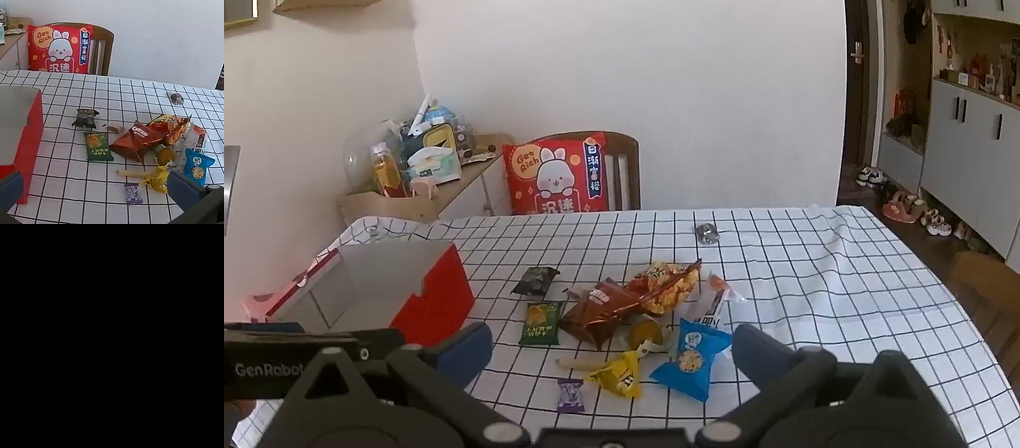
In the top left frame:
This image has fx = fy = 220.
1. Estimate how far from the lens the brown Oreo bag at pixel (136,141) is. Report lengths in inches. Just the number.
17.2
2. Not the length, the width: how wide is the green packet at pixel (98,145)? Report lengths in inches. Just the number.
1.8
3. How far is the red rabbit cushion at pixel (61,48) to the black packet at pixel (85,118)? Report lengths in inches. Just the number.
29.3
